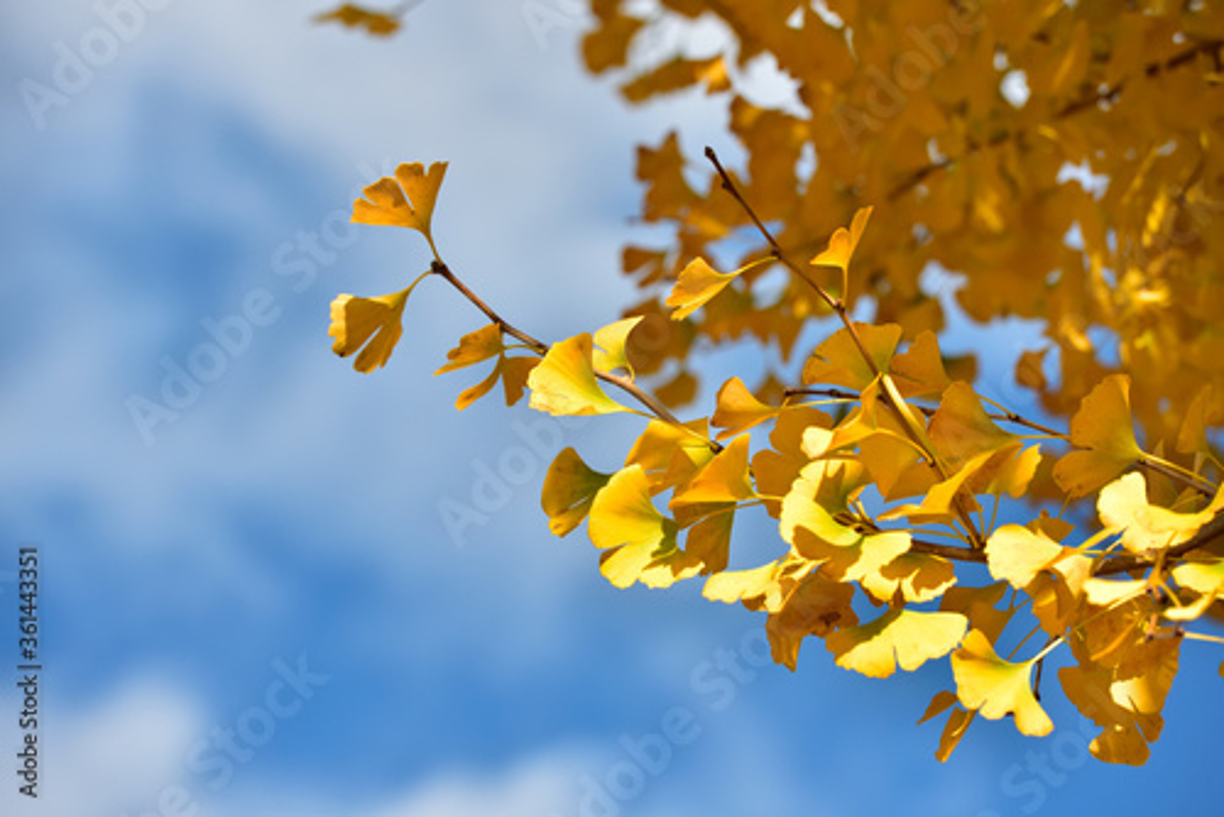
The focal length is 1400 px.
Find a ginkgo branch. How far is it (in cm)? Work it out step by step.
Location: (858, 343)
Opposite edges: (706, 147), (980, 544)
Apparent size = sqrt((980 - 706)^2 + (544 - 147)^2) = 482 px
Real size: about 19.9 cm
Depth = focal length * real size / apparent size = 1400 * 19.9 / 482 = 57.8 cm
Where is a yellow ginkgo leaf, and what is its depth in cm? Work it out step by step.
Location: (897, 642)
Opposite edges: (833, 654), (965, 624)
Apparent size = sqrt((965 - 833)^2 + (654 - 624)^2) = 135 px
Real size: about 5.4 cm
Depth = focal length * real size / apparent size = 1400 * 5.4 / 135 = 56.0 cm
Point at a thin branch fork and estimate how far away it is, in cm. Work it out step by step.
Location: (544, 351)
Opposite edges: (432, 270), (720, 448)
Apparent size = sqrt((720 - 432)^2 + (448 - 270)^2) = 339 px
Real size: about 15.1 cm
Depth = focal length * real size / apparent size = 1400 * 15.1 / 339 = 62.4 cm
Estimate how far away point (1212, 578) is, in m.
0.52
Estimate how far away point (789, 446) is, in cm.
60.0
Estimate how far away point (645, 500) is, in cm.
59.0
